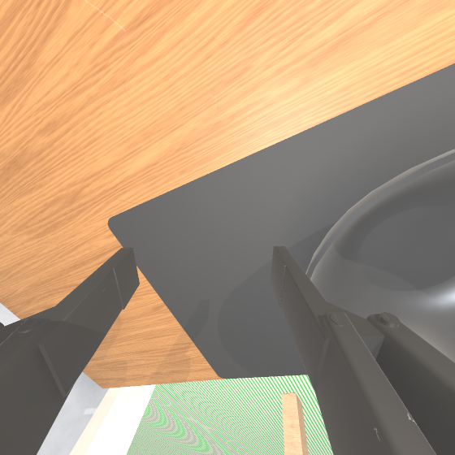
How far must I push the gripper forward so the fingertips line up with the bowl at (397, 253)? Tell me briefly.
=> About 3.4 cm, forward only.
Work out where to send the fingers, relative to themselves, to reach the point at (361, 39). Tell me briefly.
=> Shift 8.6 cm to the right, 11.7 cm up and 3.7 cm forward.
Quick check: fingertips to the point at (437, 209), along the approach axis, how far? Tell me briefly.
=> About 2.8 cm.
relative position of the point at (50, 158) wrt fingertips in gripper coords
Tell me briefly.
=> The point at (50, 158) is 13.9 cm to the left, 5.5 cm up and 9.0 cm forward.
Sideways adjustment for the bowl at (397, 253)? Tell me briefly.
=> Should be 14.5 cm to the right.
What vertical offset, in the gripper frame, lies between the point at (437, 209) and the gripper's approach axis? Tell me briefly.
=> Should be 2.4 cm up.
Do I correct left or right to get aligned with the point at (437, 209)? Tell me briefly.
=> Easy: right.
